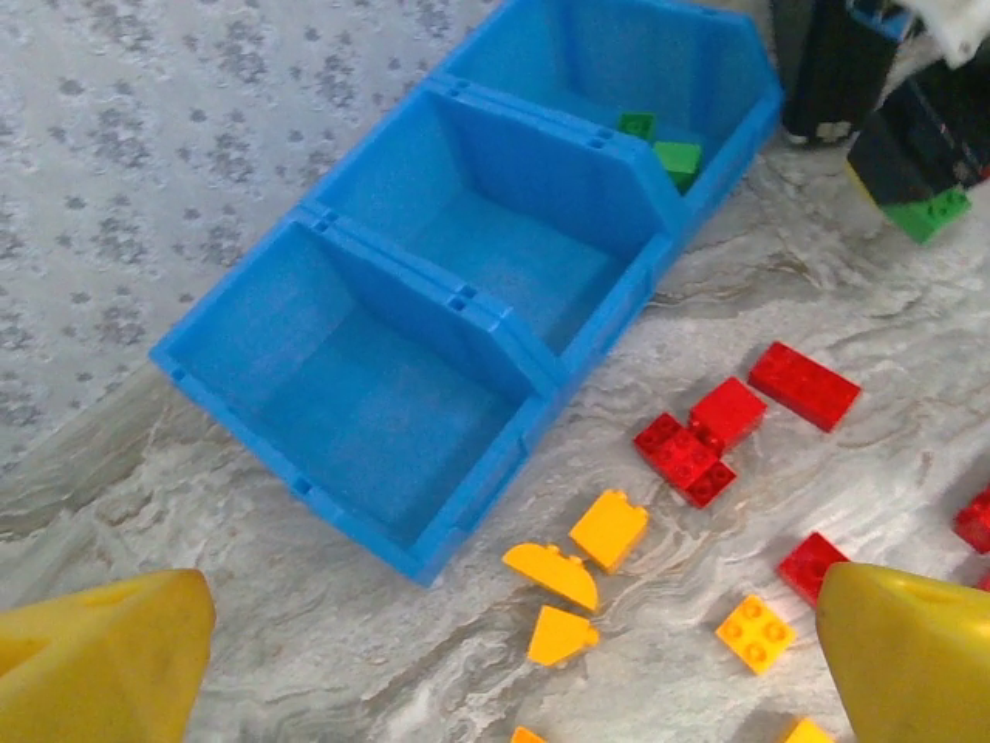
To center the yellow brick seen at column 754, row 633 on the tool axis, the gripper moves 0.14 m right and 0.21 m down.
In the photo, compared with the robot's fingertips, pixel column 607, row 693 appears lower.
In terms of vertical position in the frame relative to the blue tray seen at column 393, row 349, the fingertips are further down.
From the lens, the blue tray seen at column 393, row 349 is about 0.51 m away.
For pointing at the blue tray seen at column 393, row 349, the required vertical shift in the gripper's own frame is down.
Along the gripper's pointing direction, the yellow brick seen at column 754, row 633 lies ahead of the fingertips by 0.18 m.
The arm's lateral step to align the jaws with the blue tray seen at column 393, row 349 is 0.10 m left.
